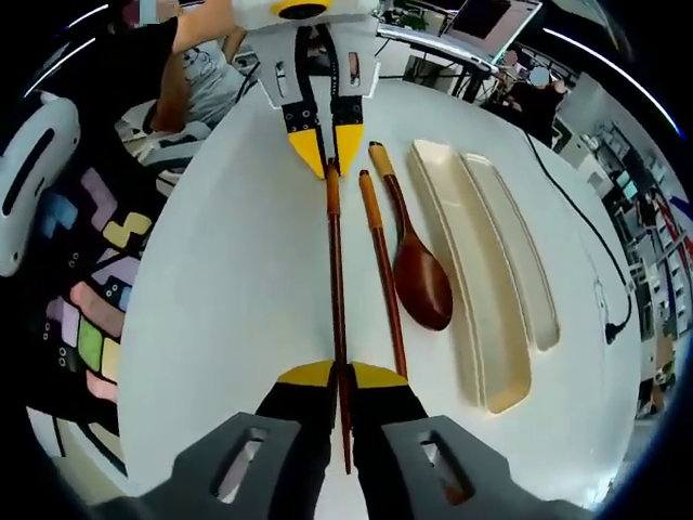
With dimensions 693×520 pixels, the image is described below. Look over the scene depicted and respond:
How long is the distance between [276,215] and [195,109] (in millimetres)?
546

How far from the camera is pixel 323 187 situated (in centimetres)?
17.8

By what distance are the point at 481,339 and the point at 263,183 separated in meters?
0.208

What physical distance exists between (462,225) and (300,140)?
151mm

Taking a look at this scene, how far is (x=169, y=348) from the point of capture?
10.7cm

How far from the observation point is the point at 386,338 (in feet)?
0.430

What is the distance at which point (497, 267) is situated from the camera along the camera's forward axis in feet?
0.511

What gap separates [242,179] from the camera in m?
0.174

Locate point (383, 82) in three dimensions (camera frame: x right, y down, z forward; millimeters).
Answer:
(76, -331, 330)

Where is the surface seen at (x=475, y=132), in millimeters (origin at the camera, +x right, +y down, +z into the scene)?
(219, -209, 289)

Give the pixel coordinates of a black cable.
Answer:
(586, 217)

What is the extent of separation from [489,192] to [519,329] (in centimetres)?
15.9

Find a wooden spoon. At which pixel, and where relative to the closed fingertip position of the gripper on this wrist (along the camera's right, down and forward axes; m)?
(422,293), offset (0.036, -0.035, 0.003)

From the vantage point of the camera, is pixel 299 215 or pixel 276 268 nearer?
pixel 276 268

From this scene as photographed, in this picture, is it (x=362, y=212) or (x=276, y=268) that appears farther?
(x=362, y=212)

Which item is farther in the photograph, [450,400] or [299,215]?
[299,215]

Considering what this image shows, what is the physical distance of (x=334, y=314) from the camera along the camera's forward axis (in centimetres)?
13.1

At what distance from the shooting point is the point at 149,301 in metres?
0.117

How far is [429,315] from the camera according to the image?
124mm

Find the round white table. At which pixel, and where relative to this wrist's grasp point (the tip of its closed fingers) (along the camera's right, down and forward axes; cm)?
[238,282], offset (-7.8, -4.1, 0.7)
